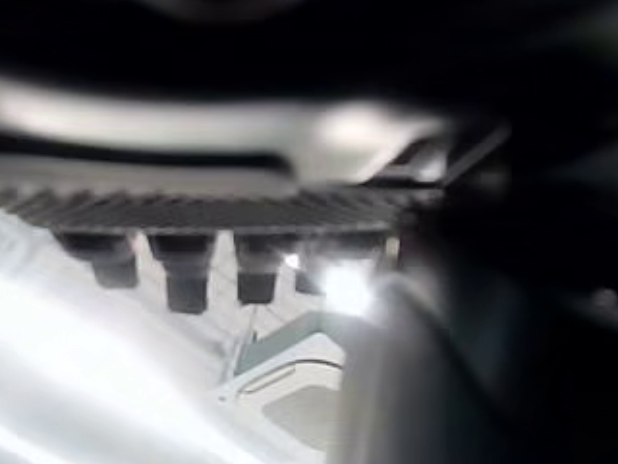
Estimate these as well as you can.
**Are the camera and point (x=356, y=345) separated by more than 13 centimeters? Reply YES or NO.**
NO.

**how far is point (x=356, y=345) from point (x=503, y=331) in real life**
Straight line: 1.7 centimeters.

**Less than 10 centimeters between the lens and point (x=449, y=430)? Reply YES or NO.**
YES.

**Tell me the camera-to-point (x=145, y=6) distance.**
I'd estimate 5.1 centimeters.

